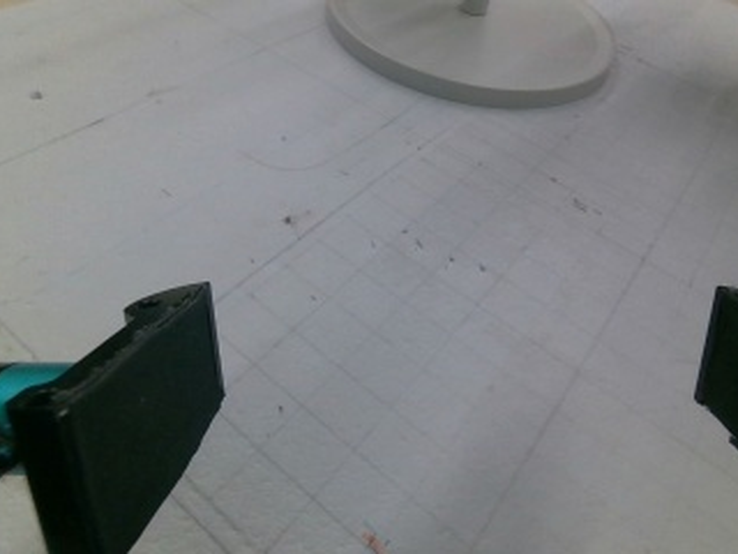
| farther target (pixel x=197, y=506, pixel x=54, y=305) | pixel x=54, y=305 |
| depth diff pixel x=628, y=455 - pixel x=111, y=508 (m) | 0.107 |
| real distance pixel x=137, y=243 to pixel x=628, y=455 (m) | 0.207 |
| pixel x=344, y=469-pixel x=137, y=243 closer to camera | pixel x=344, y=469 |
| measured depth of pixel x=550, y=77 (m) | 0.306 |
